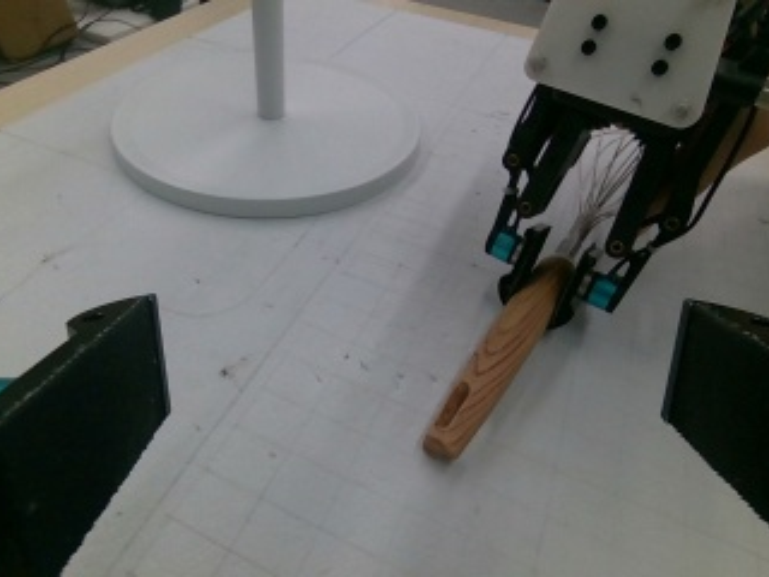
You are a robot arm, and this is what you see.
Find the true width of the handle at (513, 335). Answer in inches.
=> 0.8 inches
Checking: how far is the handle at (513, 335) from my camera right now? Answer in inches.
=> 8.8 inches
